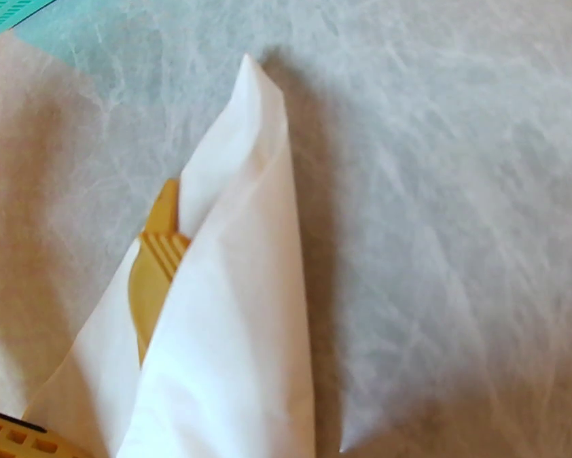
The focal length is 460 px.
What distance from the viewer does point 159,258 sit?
10.7 centimetres

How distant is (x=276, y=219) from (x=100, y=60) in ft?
0.376

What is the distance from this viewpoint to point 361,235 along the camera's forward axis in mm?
83

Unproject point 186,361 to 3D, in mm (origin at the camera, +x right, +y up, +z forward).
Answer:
(-20, -27, 90)

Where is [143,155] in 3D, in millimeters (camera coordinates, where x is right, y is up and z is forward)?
(-41, 22, 129)

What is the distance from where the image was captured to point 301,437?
81 mm

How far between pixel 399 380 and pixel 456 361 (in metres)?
0.012

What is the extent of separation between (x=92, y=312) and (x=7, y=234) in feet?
0.374

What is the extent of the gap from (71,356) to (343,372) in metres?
0.114

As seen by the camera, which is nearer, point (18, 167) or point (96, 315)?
point (96, 315)

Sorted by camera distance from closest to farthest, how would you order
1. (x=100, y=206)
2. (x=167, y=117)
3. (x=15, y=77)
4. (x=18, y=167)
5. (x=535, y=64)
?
1. (x=535, y=64)
2. (x=167, y=117)
3. (x=100, y=206)
4. (x=18, y=167)
5. (x=15, y=77)

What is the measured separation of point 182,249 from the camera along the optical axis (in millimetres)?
103

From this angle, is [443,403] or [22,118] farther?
[22,118]

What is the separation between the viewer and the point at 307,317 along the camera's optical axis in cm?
9.0

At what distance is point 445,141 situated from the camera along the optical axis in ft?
0.244

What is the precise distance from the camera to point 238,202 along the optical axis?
87mm

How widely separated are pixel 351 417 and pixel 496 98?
6.4 cm

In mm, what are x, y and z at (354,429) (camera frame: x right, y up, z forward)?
(14, -38, 81)

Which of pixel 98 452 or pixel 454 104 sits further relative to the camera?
pixel 98 452

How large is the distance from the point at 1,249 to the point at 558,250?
0.257m

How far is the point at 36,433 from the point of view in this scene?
14.0cm

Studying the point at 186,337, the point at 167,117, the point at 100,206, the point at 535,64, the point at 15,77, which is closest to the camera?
the point at 535,64

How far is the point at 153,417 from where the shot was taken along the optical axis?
3.96 inches
